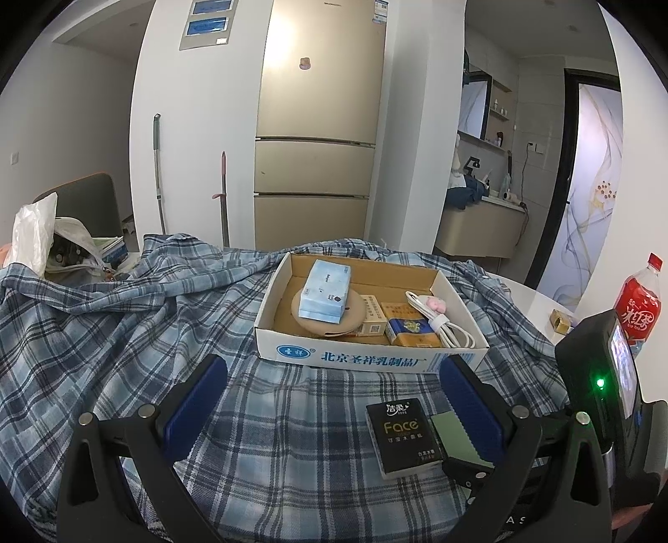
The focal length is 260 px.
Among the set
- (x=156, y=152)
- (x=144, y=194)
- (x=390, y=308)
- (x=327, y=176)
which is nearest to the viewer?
(x=390, y=308)

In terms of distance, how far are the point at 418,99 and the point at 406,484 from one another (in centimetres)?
148.7

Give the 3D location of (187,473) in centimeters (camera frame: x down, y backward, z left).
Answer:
(13.2, -11.7, 10.1)

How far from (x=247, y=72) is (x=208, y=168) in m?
0.654

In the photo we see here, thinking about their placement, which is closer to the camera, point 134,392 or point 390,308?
point 134,392

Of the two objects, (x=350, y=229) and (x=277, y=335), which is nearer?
(x=277, y=335)

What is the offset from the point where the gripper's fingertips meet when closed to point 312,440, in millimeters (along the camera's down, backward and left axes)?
(91, -44, 17)

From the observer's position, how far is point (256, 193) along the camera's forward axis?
104.1 centimetres

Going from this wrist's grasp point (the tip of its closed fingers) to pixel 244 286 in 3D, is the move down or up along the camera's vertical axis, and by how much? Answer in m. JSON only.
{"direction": "up", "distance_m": 0.028}

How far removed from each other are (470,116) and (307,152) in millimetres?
1535

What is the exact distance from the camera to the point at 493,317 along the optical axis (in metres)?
0.328

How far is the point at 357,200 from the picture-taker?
3.726 ft

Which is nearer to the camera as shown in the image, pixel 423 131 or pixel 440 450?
pixel 440 450

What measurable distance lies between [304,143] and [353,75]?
0.391 metres

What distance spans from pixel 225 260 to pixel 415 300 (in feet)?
1.036

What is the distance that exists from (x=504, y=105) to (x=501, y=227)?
112.9cm

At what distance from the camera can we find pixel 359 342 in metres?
0.284

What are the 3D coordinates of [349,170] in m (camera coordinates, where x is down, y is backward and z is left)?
(-0.493, -1.062, -0.067)

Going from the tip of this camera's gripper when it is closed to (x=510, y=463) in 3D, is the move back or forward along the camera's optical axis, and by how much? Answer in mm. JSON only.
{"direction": "back", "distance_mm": 89}

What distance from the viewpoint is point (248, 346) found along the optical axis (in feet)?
0.851

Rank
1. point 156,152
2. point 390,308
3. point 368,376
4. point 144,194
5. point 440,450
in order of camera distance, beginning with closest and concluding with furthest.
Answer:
point 440,450 < point 368,376 < point 390,308 < point 156,152 < point 144,194

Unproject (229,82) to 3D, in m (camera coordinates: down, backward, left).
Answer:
(-1.176, -1.084, 0.620)

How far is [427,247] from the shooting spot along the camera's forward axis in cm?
144.8

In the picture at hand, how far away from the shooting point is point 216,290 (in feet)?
1.121

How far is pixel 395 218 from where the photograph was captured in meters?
1.436

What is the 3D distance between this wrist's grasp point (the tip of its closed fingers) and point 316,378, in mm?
109

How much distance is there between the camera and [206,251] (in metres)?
0.428
